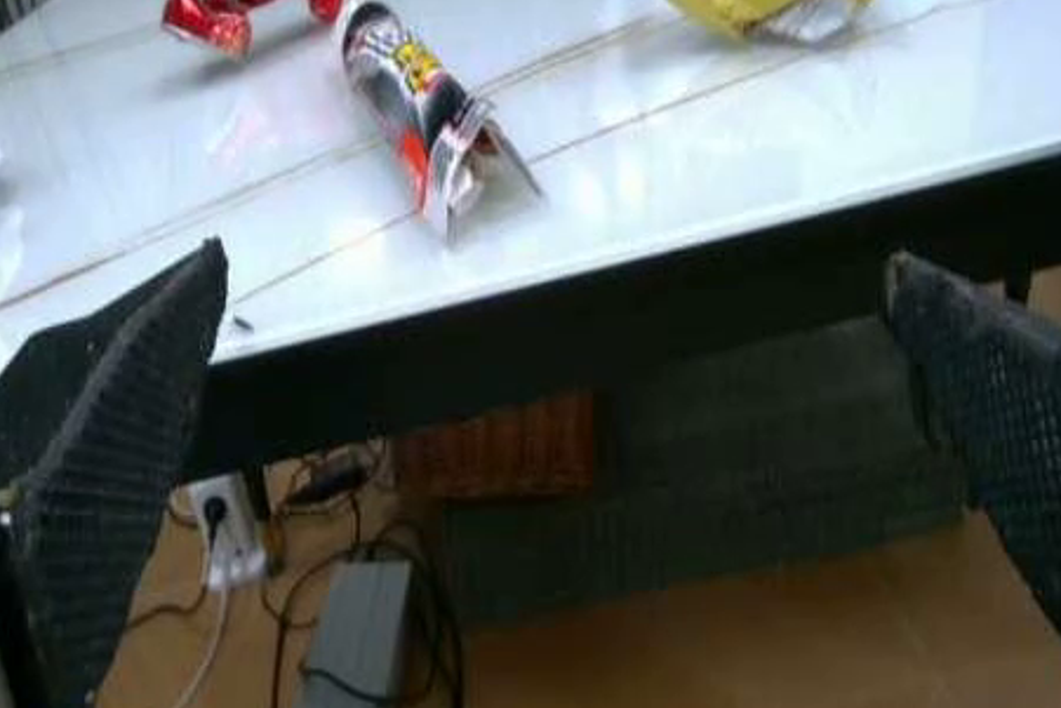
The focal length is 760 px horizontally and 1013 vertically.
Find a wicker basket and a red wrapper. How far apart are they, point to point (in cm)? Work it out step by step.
Wicker basket: at (530, 450), depth ≈ 109.4 cm
Red wrapper: at (210, 5), depth ≈ 46.0 cm
Difference across the image ≈ 40.6 cm
Depth difference = 109.4 - 46.0 = 63.4 cm
Distance = √(difference across the image² + depth difference²) = √(40.6² + 63.4²) = 75.3 cm
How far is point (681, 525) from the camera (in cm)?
108.2
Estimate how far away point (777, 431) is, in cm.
114.3
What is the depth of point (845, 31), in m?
0.335
